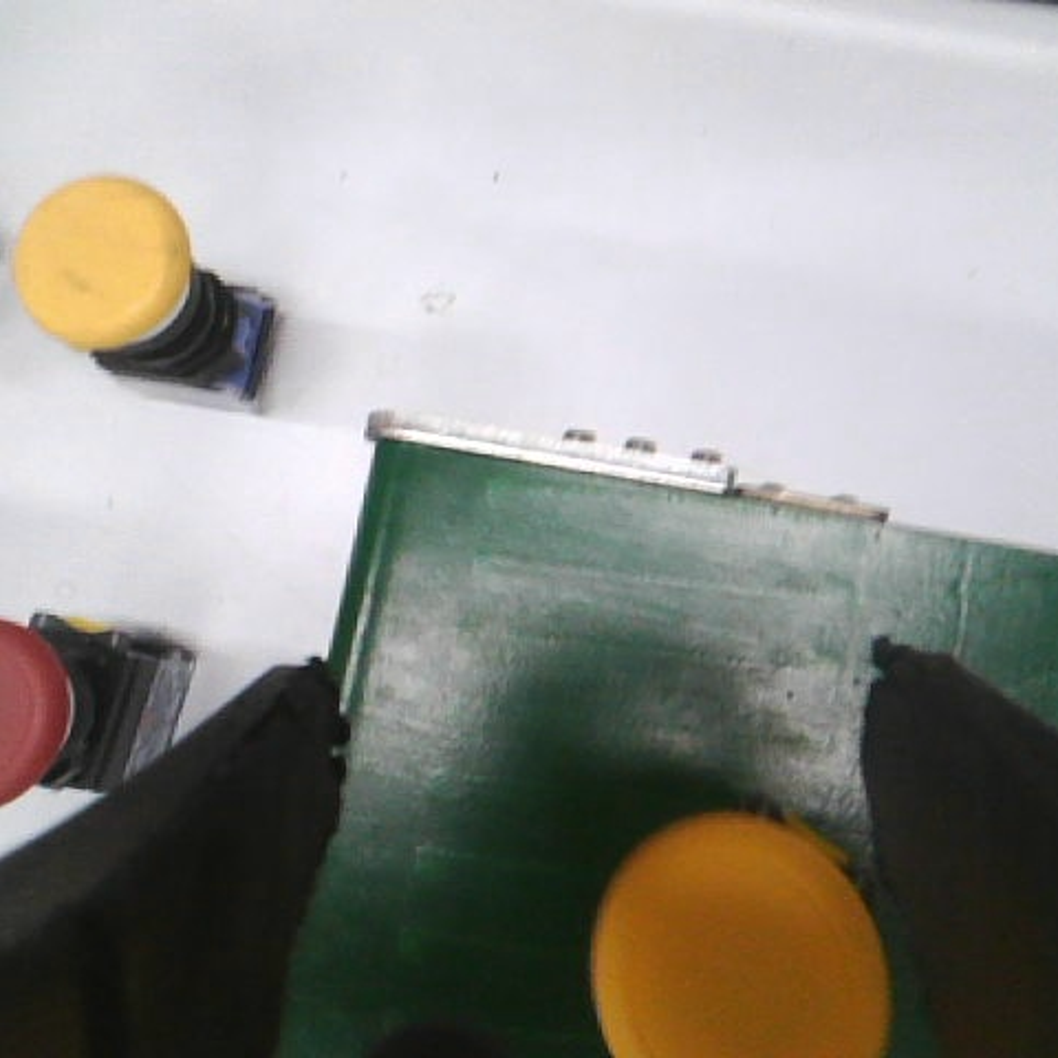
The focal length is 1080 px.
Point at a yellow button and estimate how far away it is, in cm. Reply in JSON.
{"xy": [737, 946], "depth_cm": 14.7}
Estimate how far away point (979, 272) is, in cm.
30.9
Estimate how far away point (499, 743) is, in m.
0.222
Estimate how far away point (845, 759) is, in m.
0.220
